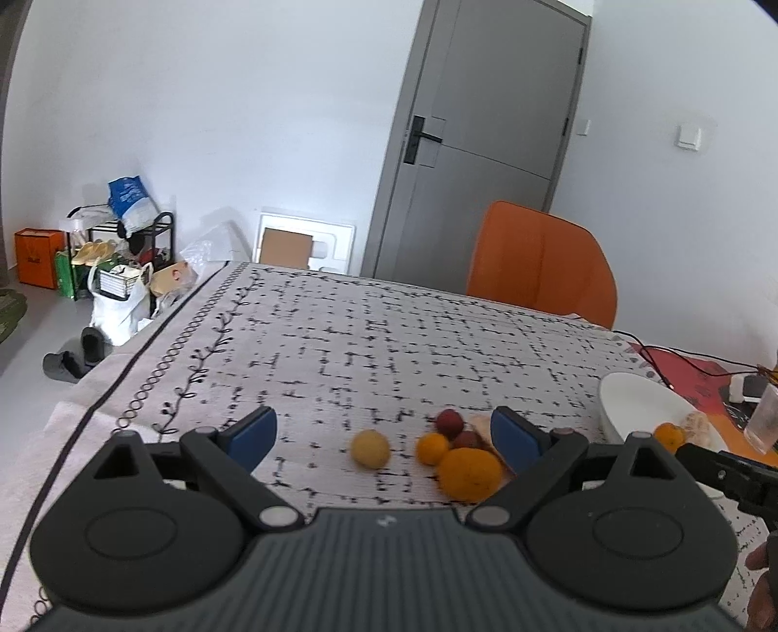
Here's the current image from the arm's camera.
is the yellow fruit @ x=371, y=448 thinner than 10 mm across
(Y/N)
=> N
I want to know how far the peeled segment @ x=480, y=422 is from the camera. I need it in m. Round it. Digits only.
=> 0.27
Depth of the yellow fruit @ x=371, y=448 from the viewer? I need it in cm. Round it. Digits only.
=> 23
